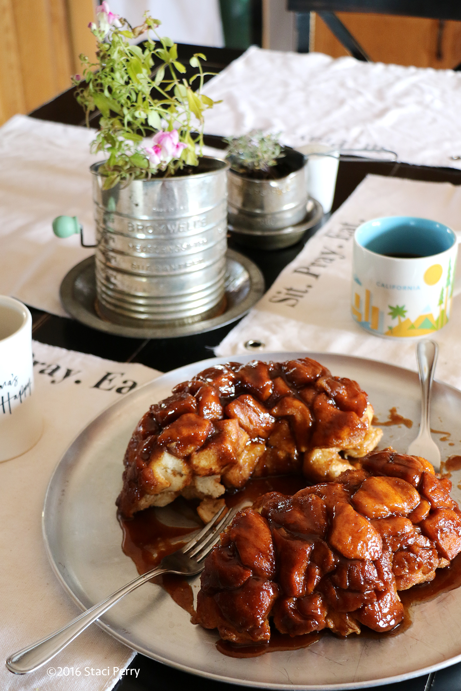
farther from camera: the silver fork at pixel (167, 565) or the white ceramic mug at pixel (320, 173)?
=> the white ceramic mug
Estimate the distance from the camera to the fork handle at pixel (70, 630).
=> around 63.5 cm
Is distance camera to the torn piece of monkey bread at pixel (245, 432) smaller than 200 cm? Yes or no?
=> yes
